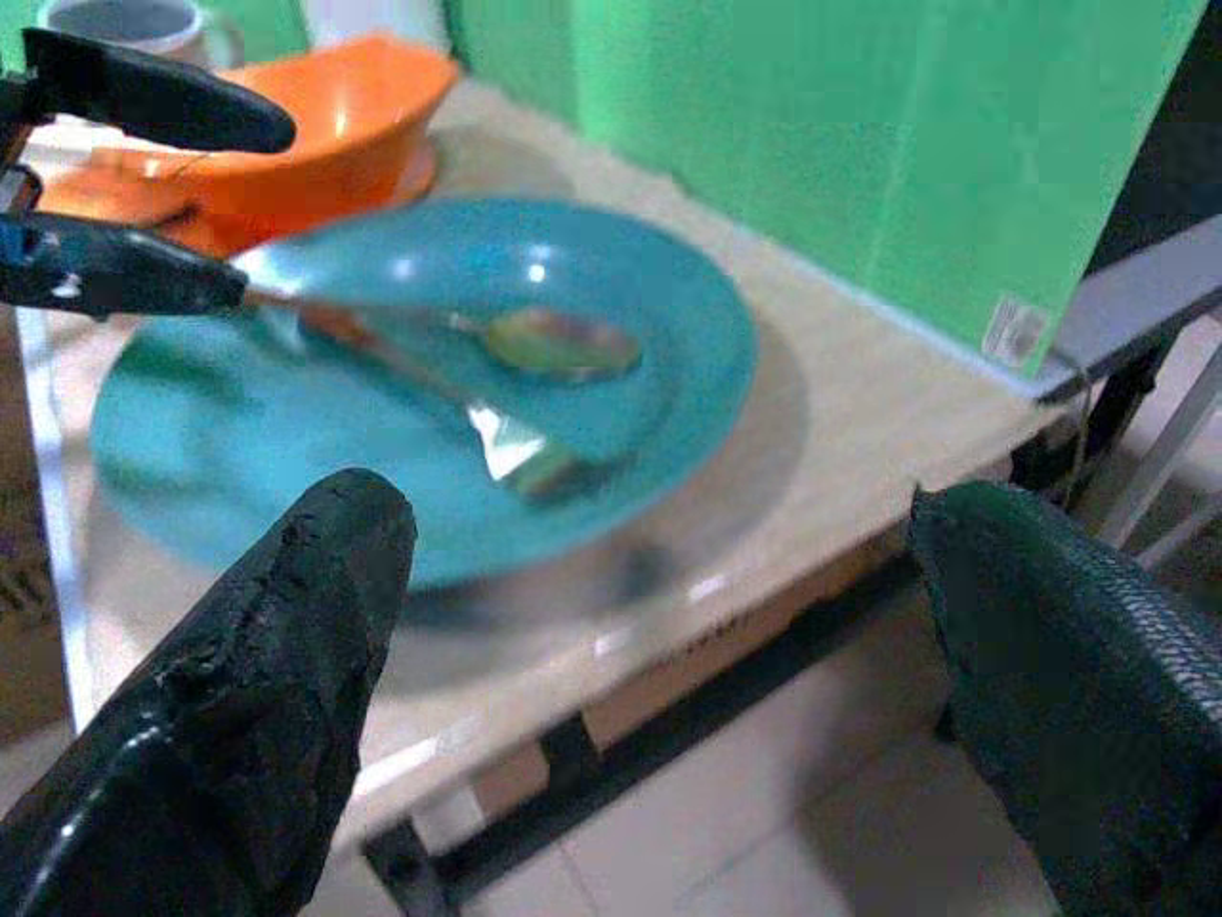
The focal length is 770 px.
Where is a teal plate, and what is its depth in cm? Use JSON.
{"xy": [218, 421], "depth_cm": 27.8}
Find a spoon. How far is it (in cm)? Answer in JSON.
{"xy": [541, 342], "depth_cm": 29.5}
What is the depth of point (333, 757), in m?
0.07
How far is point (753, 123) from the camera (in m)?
0.35
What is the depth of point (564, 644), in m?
0.22
